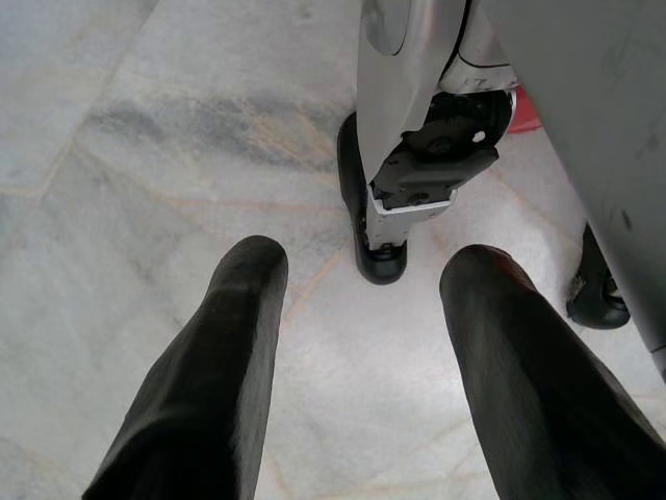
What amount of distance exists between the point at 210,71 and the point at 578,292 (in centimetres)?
53.2

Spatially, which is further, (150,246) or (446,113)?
(150,246)

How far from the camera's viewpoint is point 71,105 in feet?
1.609

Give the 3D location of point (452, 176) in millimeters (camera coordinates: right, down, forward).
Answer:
(72, -43, 259)

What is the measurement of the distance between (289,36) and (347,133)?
0.427 feet

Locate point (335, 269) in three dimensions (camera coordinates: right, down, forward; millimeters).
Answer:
(2, 28, 527)

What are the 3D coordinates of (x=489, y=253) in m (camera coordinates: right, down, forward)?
(0.038, 0.002, 0.105)

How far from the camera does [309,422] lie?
55.7 centimetres

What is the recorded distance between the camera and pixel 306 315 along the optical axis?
535 millimetres

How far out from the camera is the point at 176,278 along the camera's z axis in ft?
1.725

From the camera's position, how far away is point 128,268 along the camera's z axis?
20.59 inches

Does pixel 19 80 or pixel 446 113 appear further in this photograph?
pixel 19 80

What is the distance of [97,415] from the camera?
549 mm

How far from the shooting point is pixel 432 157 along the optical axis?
250 millimetres

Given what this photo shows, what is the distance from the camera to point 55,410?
1.798ft

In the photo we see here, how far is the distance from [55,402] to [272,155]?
0.425 metres

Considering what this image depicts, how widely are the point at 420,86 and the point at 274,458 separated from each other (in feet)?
1.748

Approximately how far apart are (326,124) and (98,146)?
0.271 m

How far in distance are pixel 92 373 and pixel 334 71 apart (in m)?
0.483

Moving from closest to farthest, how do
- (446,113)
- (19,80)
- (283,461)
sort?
(446,113) < (19,80) < (283,461)

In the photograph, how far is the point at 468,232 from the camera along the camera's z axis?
0.523 meters

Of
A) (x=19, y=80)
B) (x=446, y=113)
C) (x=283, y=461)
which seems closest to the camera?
(x=446, y=113)
